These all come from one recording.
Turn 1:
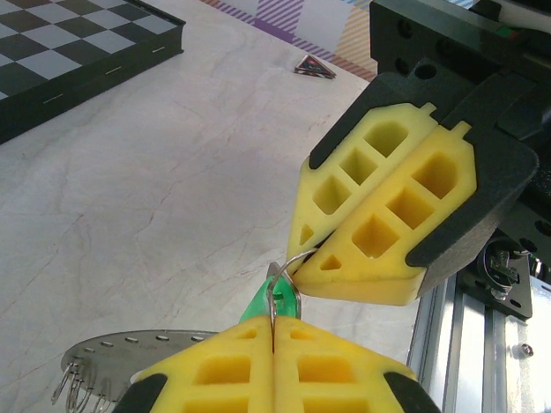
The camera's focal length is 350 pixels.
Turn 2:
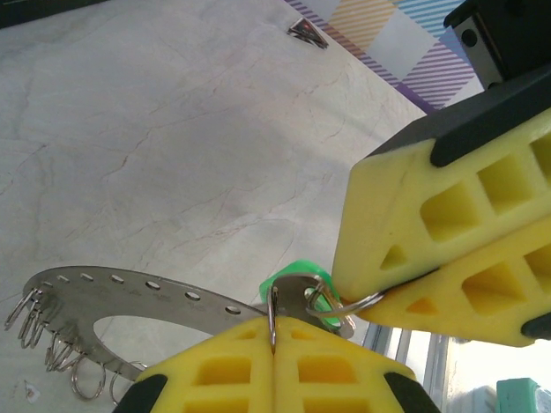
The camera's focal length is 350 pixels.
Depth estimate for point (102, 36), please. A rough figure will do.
Roughly 33 cm.
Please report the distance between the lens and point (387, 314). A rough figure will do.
Roughly 8 cm.
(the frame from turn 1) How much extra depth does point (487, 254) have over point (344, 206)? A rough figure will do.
Roughly 24 cm.
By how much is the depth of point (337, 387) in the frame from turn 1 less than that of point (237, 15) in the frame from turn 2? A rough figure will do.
41 cm.
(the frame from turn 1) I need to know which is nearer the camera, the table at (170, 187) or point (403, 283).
Point (403, 283).
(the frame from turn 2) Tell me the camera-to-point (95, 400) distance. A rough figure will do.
Roughly 18 cm.
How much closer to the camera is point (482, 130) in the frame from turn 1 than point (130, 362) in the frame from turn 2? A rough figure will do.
11 cm.
